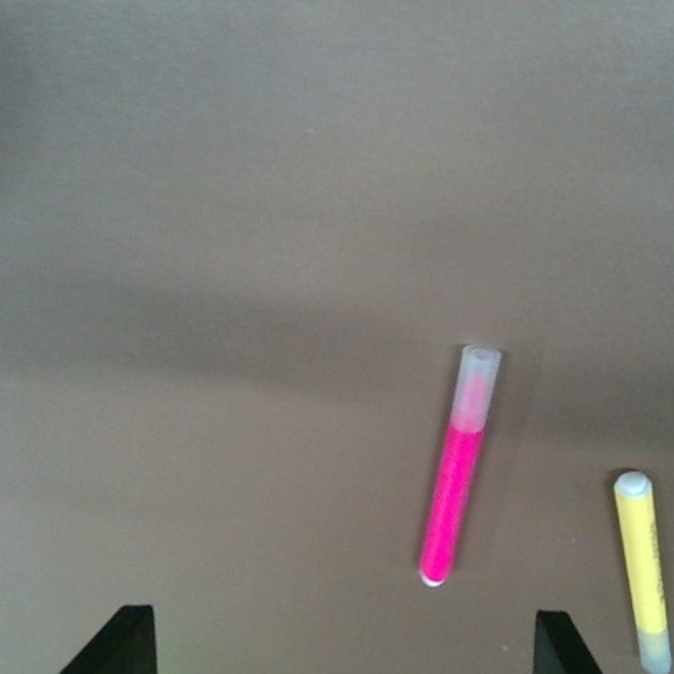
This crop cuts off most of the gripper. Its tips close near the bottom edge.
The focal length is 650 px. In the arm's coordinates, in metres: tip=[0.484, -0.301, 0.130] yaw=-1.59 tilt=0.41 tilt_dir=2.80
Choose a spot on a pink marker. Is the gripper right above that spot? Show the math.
Pink marker: at (477, 372)
Spot straight below the gripper: (402, 403)
Gap right in the image ≈ 0.032 m
Gap up in the image ≈ 0.020 m
Image right, in the arm's axes = (cos(yaw), sin(yaw)) = (cos(-1.59), sin(-1.59)) = (-0.019, -1.000)
Image up, in the arm's axes = (-sin(yaw), cos(yaw)) = (1.000, -0.019)
Move = gap right * image right + gap up * image up = 0.032 * (-0.019, -1.000) + 0.020 * (1.000, -0.019) = (0.019, -0.032) m
New position = tip + move = (0.484, -0.301) + (0.019, -0.032) = (0.503, -0.333) m
Distance to move = sqrt(0.019^2 + (-0.032)^2) = 0.037 m
Lined up (within 0.02 m)? 0.037 >= 0.02, so no
